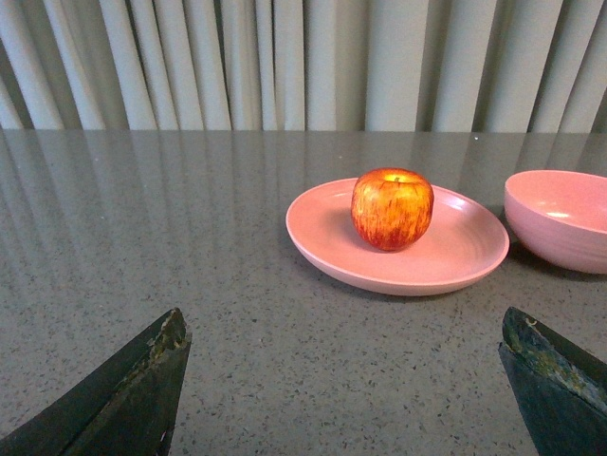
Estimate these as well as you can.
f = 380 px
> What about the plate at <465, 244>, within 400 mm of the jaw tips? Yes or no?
Yes
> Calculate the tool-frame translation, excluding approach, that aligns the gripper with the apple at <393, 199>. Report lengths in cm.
Right by 6.3 cm, down by 5.8 cm
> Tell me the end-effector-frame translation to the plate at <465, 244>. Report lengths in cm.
Right by 14.1 cm, down by 11.4 cm, forward by 21.9 cm
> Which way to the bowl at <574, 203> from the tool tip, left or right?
Right
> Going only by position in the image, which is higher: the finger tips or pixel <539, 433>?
The finger tips
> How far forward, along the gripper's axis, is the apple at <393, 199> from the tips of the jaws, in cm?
19.8 cm
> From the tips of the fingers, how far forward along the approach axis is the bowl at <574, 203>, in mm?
259 mm
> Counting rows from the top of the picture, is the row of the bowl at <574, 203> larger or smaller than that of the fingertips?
Smaller
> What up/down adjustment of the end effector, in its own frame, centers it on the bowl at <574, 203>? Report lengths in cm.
Down by 9.1 cm
